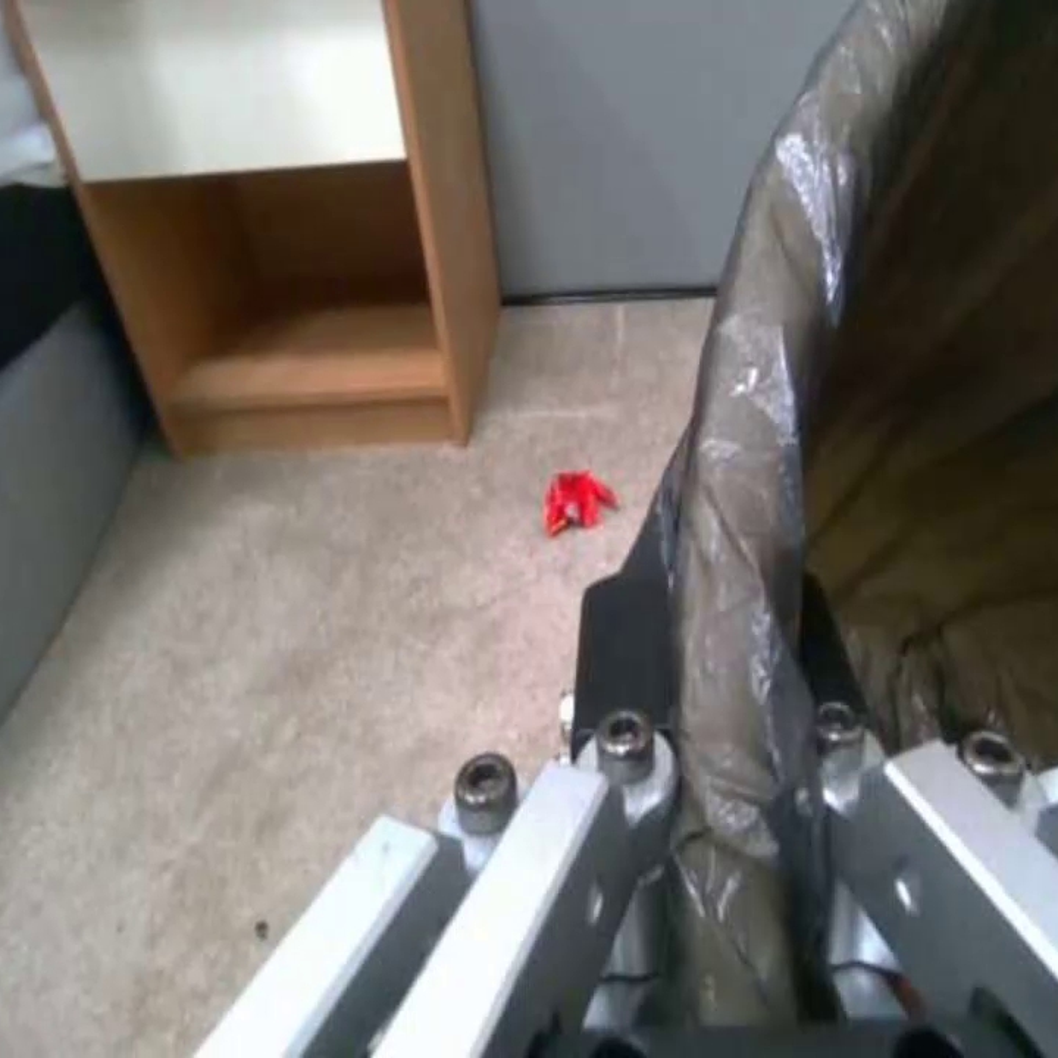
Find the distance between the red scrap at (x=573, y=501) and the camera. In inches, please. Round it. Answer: approx. 34 in
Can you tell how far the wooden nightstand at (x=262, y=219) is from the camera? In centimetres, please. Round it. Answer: approx. 115 cm
